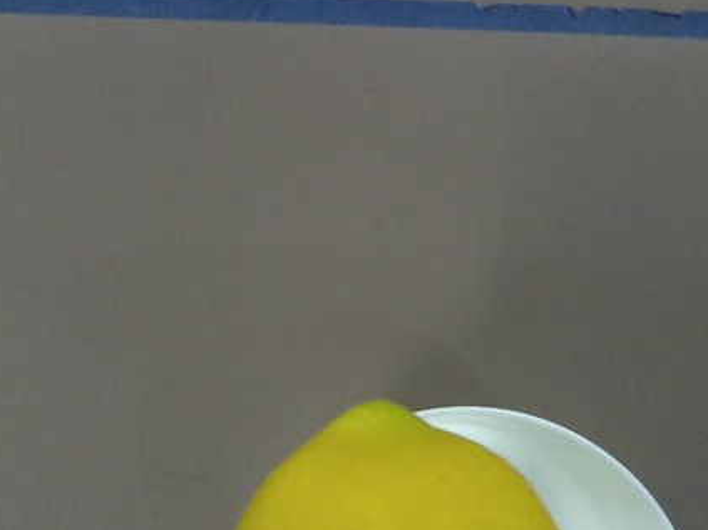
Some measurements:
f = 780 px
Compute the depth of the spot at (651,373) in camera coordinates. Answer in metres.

0.261 metres.

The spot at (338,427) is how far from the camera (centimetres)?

19.5 centimetres.

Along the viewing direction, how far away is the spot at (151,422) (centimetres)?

25.5 centimetres.

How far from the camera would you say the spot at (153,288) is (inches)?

10.1 inches.

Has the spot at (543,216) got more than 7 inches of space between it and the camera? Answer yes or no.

Yes.

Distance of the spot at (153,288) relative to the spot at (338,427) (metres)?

0.095 metres.

